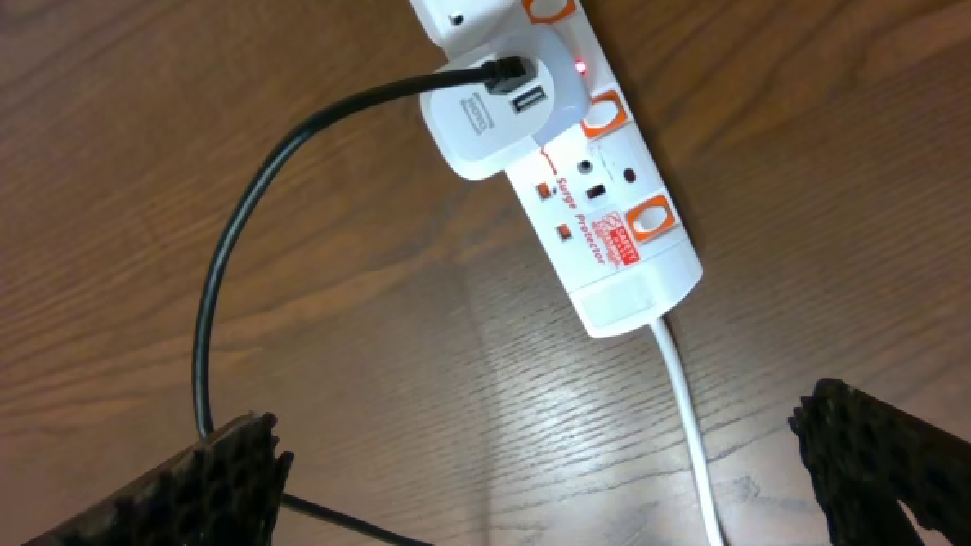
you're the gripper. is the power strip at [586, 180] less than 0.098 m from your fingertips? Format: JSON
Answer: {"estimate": false}
